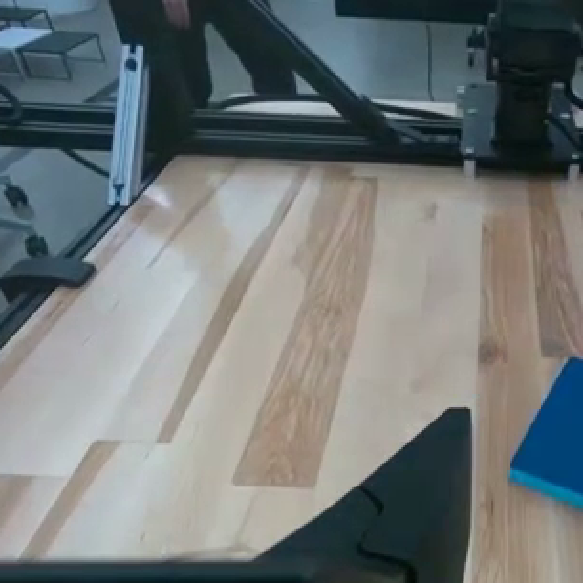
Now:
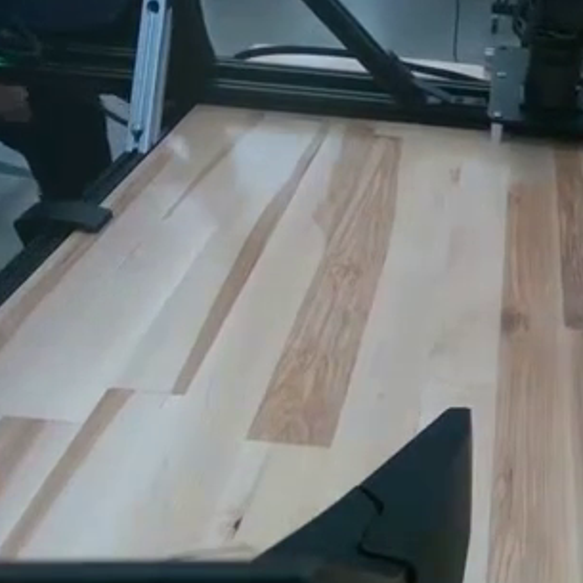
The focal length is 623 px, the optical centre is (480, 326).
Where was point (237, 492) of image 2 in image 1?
[224, 537]
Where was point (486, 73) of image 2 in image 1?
[458, 111]
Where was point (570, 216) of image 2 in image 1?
[544, 247]
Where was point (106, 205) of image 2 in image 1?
[89, 259]
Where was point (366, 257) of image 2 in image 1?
[345, 297]
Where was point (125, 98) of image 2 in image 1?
[106, 152]
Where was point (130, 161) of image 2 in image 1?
[113, 214]
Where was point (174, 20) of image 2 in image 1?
[151, 76]
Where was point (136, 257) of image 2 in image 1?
[120, 309]
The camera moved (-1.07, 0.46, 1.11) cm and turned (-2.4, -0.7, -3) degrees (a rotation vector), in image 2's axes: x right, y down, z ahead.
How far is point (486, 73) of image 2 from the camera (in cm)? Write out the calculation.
Same point in image 1: (458, 111)
Lens distortion: small
Corrected for the turn = (458, 111) rotated by (2.4, 0.7, 3) degrees = (477, 81)
Disparity in x = 477 − 486 = -9 px, too small to triangulate
Estimated depth ≈ 68.6 cm
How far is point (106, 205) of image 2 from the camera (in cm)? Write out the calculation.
Same point in image 1: (89, 259)
Lens distortion: small
Corrected for the turn = (89, 259) rotated by (2.4, 0.7, 3) degrees = (102, 213)
Disparity in y = 213 − 205 = 8 px, too small to triangulate
Estimated depth ≈ 48.4 cm
